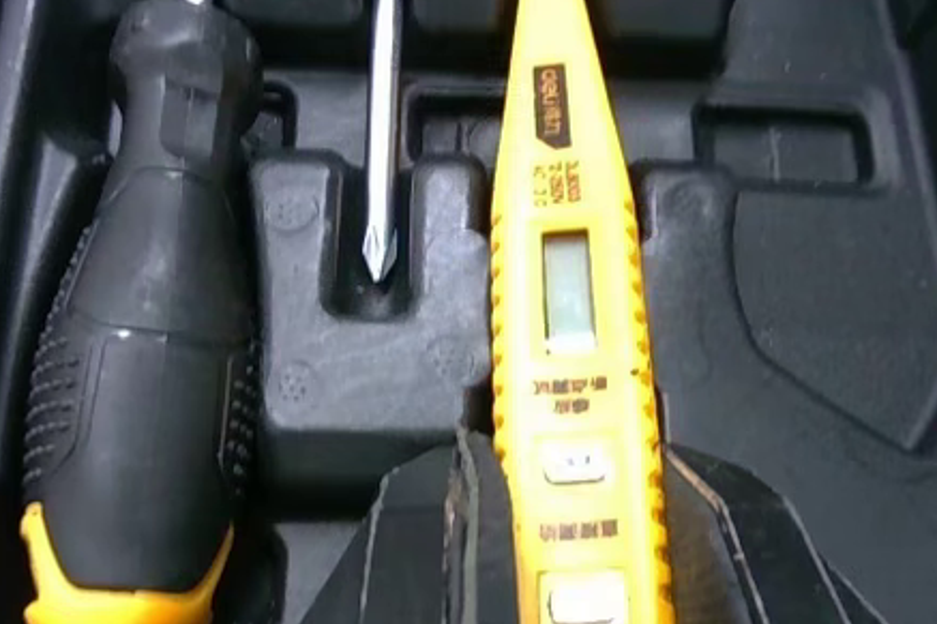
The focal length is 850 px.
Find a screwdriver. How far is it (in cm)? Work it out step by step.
Pixel: (142, 399)
Opposite edges: (60, 286), (248, 290)
Apparent size = sqrt((248 - 60)^2 + (290 - 286)^2) = 188 px
True size: about 2.2 cm
Depth = focal length * true size / apparent size = 850 * 2.2 / 188 = 9.9 cm
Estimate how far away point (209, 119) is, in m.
0.107
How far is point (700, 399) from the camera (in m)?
0.109
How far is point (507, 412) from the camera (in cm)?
9.5
